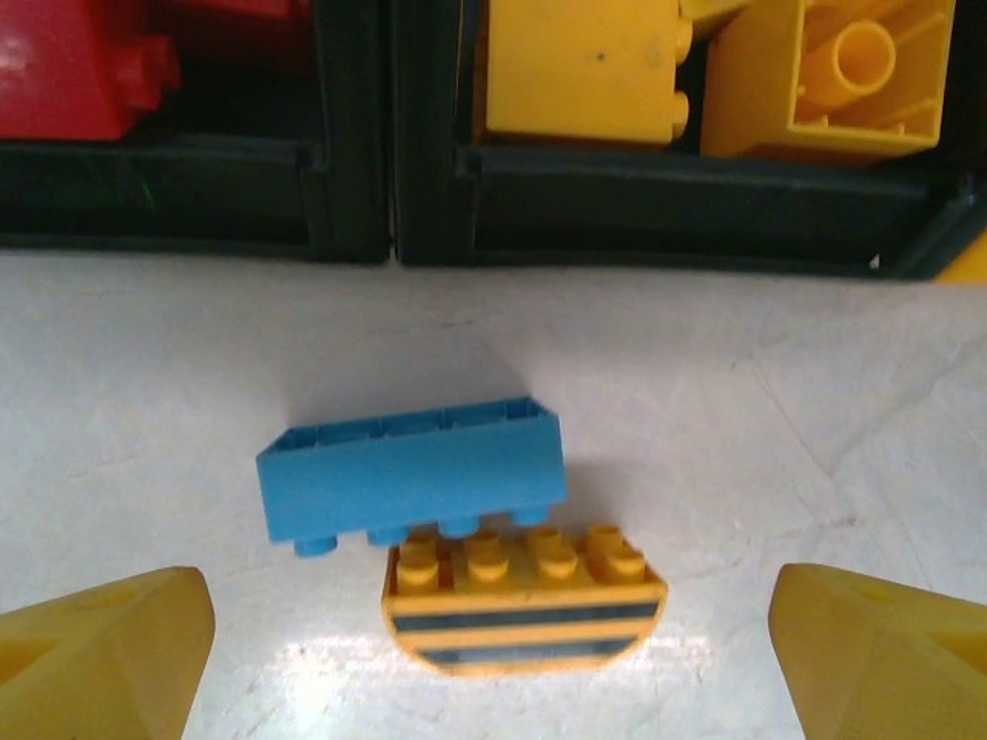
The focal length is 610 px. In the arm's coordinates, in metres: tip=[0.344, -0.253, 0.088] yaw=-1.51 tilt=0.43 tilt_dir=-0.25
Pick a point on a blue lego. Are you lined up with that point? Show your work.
Blue lego: at (386, 477)
Spot straight below the gripper: (464, 529)
Offset right in the picture ≈ -0.016 m
Offset up in the picture ≈ 0.012 m
Picture right, in the arm's axes = (cos(yaw), sin(yaw)) = (cos(-1.51), sin(-1.51)) = (0.061, -0.998)
Picture up, in the arm's axes = (-sin(yaw), cos(yaw)) = (0.998, 0.061)
Move = offset right · picture right + offset up · picture up = -0.016 · (0.061, -0.998) + 0.012 · (0.998, 0.061) = (0.011, 0.017) m
Goal = tip + move = (0.344, -0.253) + (0.011, 0.017) = (0.355, -0.236) m
Length of the move = √(0.011² + 0.017²) = 0.02025 m
Lined up (within 0.02 m)? 0.02025 ≥ 0.02, so no
